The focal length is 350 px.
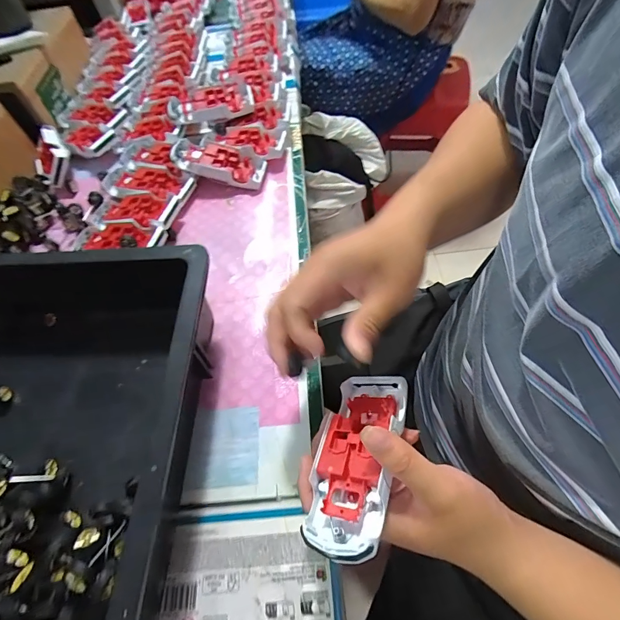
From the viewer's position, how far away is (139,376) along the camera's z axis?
14.48 inches

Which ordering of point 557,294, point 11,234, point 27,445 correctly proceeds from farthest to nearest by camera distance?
point 11,234 > point 27,445 > point 557,294

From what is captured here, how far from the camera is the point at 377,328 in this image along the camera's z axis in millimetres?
245

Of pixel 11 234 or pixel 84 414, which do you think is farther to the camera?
pixel 11 234

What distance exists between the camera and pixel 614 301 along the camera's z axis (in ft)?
0.65

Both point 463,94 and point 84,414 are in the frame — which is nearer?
point 84,414

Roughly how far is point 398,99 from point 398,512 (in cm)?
104.0

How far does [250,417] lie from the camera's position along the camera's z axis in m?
0.34

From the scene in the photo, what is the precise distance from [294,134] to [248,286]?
0.30 m

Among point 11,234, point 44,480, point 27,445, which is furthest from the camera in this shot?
point 11,234

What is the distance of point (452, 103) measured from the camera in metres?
1.22

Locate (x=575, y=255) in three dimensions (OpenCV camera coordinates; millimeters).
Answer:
(156, -32, 206)

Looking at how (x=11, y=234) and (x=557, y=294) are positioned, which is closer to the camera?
(x=557, y=294)

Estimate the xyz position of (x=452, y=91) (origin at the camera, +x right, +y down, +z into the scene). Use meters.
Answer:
(0.478, -0.733, 1.179)

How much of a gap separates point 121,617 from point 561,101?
0.41m

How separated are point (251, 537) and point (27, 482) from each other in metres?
0.20

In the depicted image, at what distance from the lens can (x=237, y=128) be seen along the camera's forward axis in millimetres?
537

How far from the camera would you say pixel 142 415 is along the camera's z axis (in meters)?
0.35

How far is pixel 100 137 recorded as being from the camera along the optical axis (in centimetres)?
55.1

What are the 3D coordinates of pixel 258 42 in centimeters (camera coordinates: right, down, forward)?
(-9.9, -51.3, 67.4)

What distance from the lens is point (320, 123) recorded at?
3.117ft

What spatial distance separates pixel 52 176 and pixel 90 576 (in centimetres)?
52.0

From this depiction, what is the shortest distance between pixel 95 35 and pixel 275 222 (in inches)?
27.39
